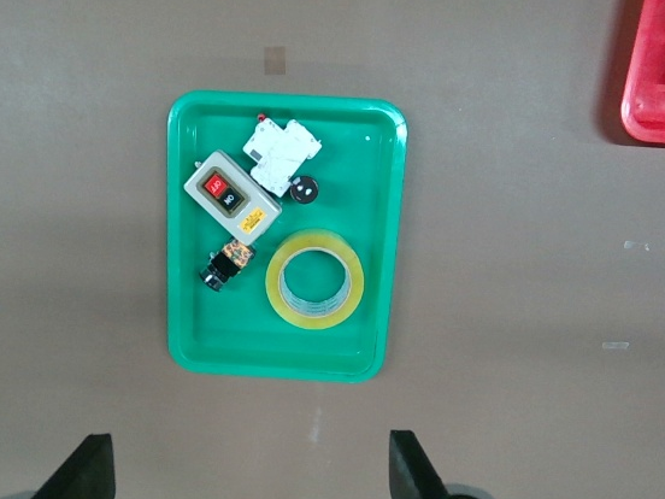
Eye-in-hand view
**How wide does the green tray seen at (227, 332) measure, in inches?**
Approx. 10.4 inches.

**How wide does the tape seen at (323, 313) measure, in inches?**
Approx. 4.3 inches.

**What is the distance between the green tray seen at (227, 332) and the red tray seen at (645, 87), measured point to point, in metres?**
Approx. 0.552 metres.

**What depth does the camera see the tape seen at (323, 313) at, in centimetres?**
Approx. 54.2 centimetres.

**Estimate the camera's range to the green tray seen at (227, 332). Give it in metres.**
Approx. 0.596 metres.

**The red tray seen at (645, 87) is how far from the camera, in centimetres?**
Approx. 50.6 centimetres.

